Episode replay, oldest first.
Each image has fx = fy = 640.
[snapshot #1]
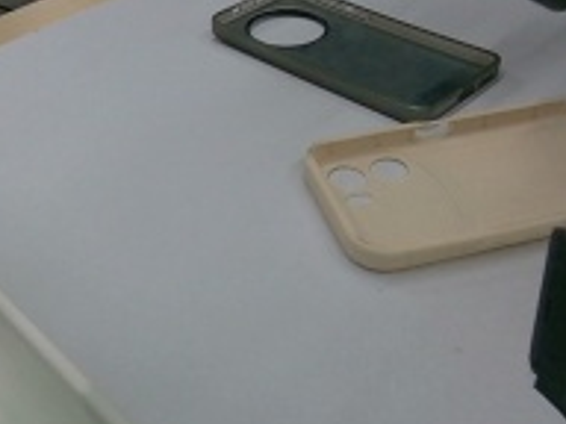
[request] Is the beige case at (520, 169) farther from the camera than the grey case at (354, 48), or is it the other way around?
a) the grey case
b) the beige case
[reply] a) the grey case
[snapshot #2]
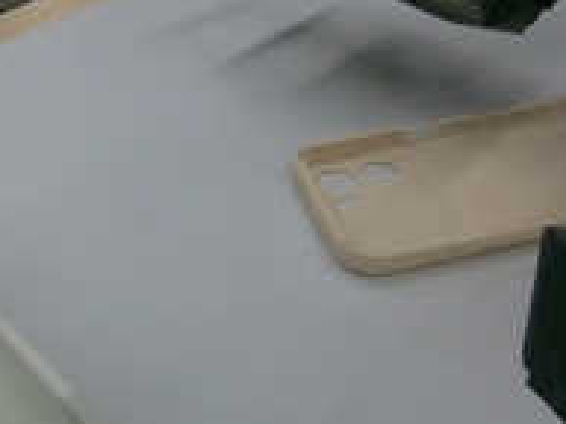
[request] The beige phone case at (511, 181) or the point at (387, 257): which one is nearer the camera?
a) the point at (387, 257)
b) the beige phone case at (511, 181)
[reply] a) the point at (387, 257)
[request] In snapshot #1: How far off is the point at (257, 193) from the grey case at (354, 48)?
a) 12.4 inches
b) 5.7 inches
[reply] b) 5.7 inches
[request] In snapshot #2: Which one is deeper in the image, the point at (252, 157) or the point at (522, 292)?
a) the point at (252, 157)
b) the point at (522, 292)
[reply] a) the point at (252, 157)
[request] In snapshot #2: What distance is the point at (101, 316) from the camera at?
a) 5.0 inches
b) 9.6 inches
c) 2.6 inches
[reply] b) 9.6 inches
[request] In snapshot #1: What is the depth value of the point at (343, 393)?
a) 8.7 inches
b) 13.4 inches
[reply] a) 8.7 inches
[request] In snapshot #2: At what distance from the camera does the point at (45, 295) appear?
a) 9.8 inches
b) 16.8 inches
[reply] a) 9.8 inches
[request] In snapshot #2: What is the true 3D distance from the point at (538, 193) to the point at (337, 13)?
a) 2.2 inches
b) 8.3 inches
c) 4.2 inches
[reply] b) 8.3 inches
